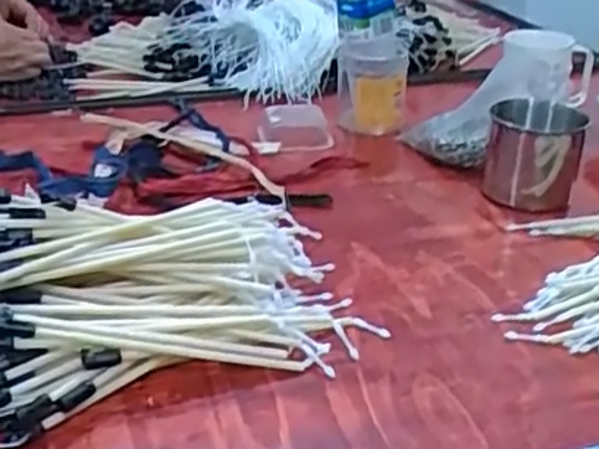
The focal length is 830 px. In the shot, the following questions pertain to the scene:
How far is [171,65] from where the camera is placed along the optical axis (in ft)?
3.839

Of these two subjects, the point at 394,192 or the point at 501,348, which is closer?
the point at 501,348

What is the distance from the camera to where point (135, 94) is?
1115 mm

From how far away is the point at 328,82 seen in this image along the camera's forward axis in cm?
109.5

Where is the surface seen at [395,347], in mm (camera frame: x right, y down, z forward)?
(69, 88, 593)

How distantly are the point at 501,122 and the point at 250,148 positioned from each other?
0.896 feet

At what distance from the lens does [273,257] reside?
60.2 centimetres

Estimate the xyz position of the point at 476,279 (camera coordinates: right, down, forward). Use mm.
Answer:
(147, 46, 689)

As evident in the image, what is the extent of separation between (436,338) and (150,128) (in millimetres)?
448

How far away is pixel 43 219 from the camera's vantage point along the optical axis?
1.843 ft

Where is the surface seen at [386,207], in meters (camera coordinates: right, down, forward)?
(0.087, -0.017, 0.829)

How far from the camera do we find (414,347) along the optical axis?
1.952 feet

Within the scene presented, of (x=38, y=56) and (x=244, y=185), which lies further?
(x=38, y=56)

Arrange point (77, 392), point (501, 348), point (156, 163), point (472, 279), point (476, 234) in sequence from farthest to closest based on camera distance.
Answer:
point (156, 163), point (476, 234), point (472, 279), point (501, 348), point (77, 392)

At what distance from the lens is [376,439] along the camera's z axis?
0.509 meters

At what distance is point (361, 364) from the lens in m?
0.570

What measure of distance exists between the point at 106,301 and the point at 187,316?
0.182 feet

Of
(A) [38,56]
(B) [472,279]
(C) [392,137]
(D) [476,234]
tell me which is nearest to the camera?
(B) [472,279]

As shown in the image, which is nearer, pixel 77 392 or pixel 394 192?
pixel 77 392

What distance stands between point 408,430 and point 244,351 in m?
0.122

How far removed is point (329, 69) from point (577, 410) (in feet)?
2.148

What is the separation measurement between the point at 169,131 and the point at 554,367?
0.500 meters

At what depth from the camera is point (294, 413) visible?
0.521 meters
